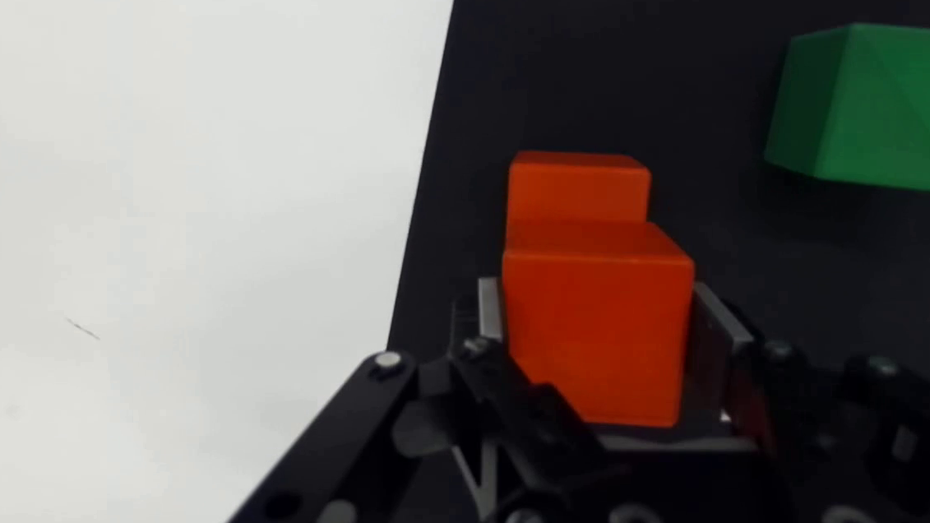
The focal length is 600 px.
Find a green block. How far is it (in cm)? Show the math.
Position in the image: (909, 106)
Edge pixels: (880, 186), (898, 26)
Span in pixels = √((898 − 880)² + (186 − 26)²) = 161 px
Physical span ≈ 5.0 cm
Depth = focal length × physical span / span in pixels = 600 × 5.0 / 161 = 18.6 cm
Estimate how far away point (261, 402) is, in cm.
32.6
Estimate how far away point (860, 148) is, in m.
0.197
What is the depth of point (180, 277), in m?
0.310
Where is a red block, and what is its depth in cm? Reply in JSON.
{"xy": [594, 344], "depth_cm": 16.8}
